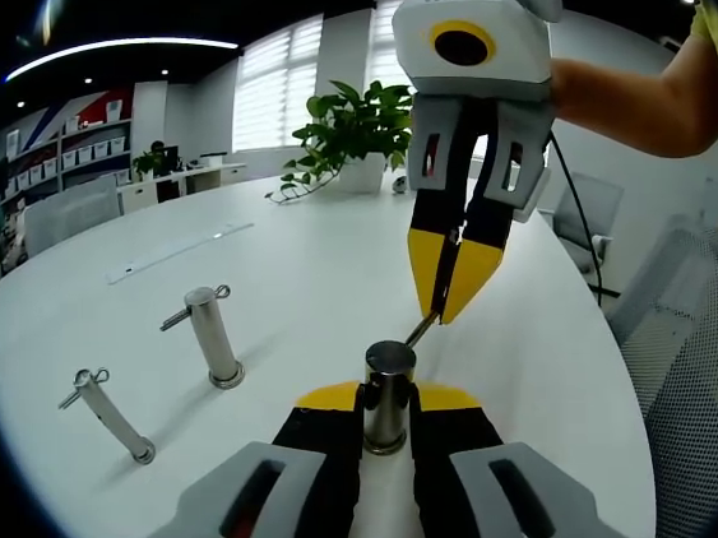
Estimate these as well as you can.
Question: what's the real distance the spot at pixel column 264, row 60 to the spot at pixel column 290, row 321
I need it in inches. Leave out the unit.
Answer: 162.1

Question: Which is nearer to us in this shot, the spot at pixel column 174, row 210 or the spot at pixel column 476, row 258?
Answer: spot at pixel column 476, row 258

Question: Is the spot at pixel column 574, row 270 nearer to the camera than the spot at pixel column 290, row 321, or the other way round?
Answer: spot at pixel column 290, row 321

